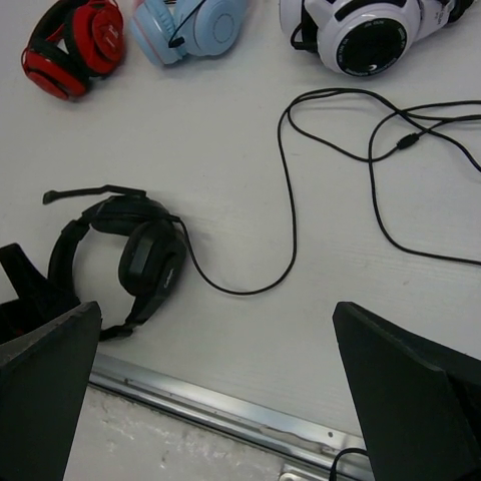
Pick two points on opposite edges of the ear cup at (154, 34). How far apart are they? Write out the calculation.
True size ≈ 5.2 cm
Opposite edges: (138, 44), (173, 23)
Size in pixels = sqrt((173 - 138)^2 + (44 - 23)^2) = 41 px
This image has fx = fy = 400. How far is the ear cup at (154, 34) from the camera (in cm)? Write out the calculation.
Depth = focal length * true size / size in pixels = 400 * 5.2 / 41 = 50.7 cm
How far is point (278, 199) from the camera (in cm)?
44.0
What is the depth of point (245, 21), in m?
0.514
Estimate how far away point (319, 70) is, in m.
0.458
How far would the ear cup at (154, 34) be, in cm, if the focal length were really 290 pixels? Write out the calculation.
Depth = focal length * true size / size in pixels = 290 * 5.2 / 41 = 36.8 cm
